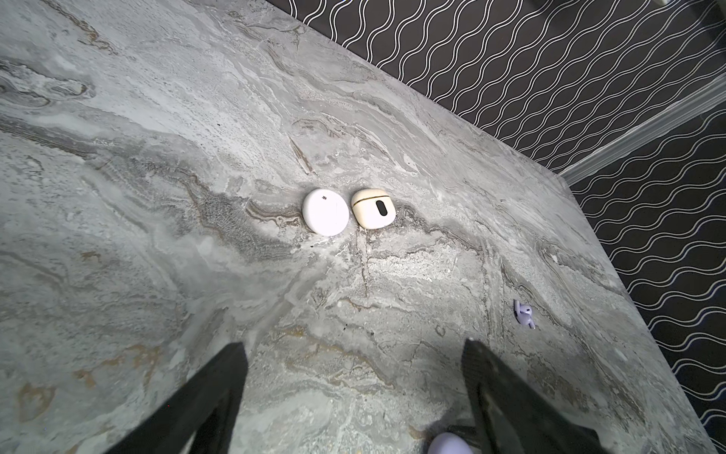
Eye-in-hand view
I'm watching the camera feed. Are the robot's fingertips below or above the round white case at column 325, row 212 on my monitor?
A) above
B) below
B
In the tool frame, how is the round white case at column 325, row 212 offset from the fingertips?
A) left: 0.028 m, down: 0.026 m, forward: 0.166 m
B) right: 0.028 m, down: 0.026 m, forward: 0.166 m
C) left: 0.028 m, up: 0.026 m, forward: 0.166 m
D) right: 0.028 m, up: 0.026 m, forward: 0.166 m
A
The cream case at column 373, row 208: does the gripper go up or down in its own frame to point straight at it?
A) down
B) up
A
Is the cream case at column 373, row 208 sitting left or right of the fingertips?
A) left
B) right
B
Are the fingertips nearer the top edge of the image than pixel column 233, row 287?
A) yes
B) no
B
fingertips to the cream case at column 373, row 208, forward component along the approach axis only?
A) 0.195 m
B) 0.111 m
A
